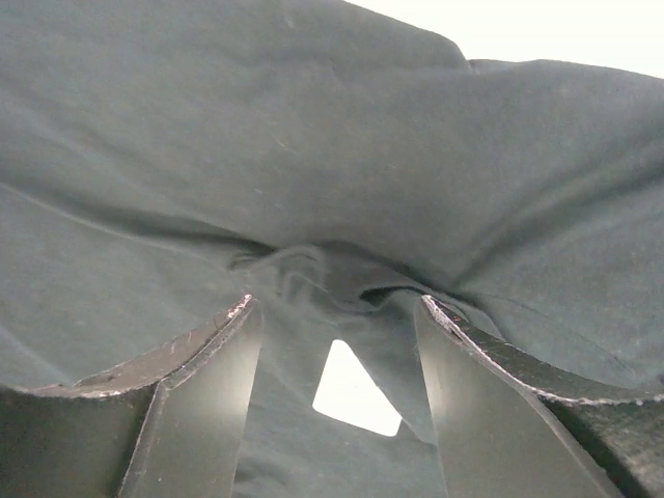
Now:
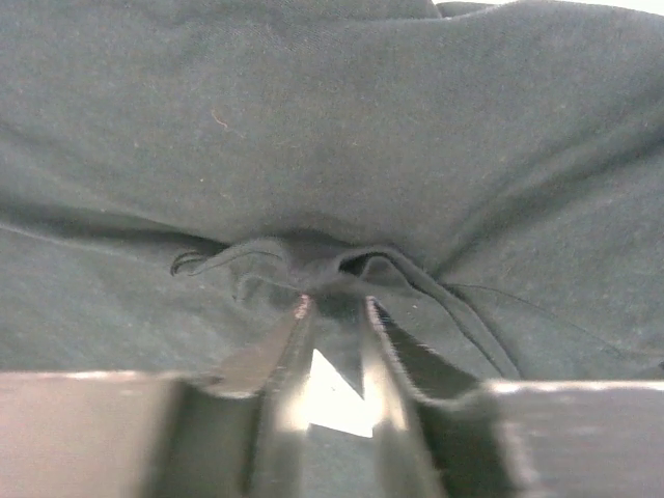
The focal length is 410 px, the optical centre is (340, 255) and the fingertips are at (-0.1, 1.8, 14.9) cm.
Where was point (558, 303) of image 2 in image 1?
[565, 314]
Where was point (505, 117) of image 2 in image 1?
[521, 150]
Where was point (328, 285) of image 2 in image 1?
[358, 289]
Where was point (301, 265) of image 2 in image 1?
[337, 270]
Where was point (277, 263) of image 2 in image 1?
[318, 266]
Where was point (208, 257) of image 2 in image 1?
[259, 258]
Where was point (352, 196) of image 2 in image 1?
[387, 211]
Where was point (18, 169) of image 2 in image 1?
[102, 175]
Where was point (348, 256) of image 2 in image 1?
[376, 265]
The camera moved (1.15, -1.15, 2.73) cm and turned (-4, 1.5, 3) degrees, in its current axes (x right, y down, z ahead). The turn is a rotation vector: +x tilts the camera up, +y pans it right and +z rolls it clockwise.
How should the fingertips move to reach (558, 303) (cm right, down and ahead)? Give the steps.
Same point in image 1: (565, 314)
Lens distortion: small
With the camera's turn undone = (565, 314) rotated by (4, -1.5, -3) degrees = (552, 273)
Disparity in y = 273 - 303 = -30 px
Pixels from centre = 273 - 255 = 18 px
Depth = (focal length * move down - pixels from centre * move ahead) / disparity = (410 * (-1.15) - 18 * 2.73) / (-30) = (-471.5 - 49.14) / (-30) = -520.64 / (-30) = 17.4 cm
Right of the camera = (x - centre x) * depth / focal length = (558 - 340) * 17.4 / 410 = 9.3 cm
Down from the camera = (y - centre y) * depth / focal length = (303 - 255) * 17.4 / 410 = 2.0 cm
From the fingertips = (right, down, depth) - fingertips = (9.3, 2.0, 17.4) - (-0.1, 1.8, 14.9) = (9.4, 0.2, 2.5) cm
Between the fingers? no
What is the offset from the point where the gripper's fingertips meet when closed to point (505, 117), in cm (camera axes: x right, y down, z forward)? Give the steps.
Same point in image 1: (521, 150)
Lens distortion: small
With the camera's turn undone = (521, 150) rotated by (4, -1.5, -3) degrees = (505, 111)
Disparity in y = 111 - 117 = -6 px, too small to triangulate
Depth ≈ 14.6 cm
Right of the camera ≈ 6.0 cm
Down from the camera ≈ -5.0 cm
From the fingertips = (right, down, depth) - fingertips = (6.0, -5.0, 14.6) - (-0.1, 1.8, 14.9) = (6.1, -6.8, -0.3) cm
Between the fingers? no
